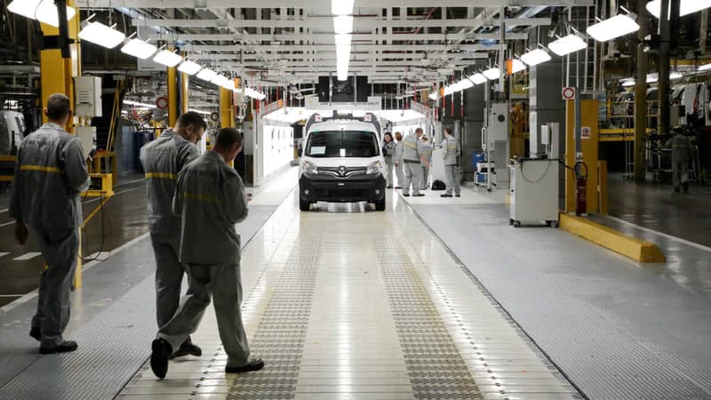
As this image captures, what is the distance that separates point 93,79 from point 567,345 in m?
5.02

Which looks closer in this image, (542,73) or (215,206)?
(215,206)

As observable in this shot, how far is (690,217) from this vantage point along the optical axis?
51.5 ft

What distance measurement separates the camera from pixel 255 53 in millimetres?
20812

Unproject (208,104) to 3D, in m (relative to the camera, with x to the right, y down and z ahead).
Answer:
(-7.44, -4.83, 42.78)

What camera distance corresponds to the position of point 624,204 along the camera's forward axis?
60.4 ft

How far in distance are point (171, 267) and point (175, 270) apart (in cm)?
4

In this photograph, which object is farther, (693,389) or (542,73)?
(542,73)

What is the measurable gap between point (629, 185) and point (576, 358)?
67.5 ft

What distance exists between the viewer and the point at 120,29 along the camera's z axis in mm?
21469

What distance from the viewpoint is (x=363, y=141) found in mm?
18312

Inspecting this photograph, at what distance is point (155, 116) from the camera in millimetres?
28344

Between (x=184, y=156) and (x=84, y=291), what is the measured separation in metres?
3.28

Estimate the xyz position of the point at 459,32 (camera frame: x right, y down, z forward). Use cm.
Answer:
(213, -344, 1739)

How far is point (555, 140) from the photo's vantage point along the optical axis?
14984mm

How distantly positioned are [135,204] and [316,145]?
4523mm

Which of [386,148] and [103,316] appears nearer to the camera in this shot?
[103,316]

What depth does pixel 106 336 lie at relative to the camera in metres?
6.41

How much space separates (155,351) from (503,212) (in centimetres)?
1234

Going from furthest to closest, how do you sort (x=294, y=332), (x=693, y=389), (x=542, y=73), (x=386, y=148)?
(x=386, y=148) → (x=542, y=73) → (x=294, y=332) → (x=693, y=389)

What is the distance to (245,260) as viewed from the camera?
10.5 metres

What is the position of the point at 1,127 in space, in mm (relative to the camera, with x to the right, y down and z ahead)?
(-9974, -2040, 23828)

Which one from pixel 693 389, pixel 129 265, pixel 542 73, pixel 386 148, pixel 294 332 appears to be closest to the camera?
pixel 693 389
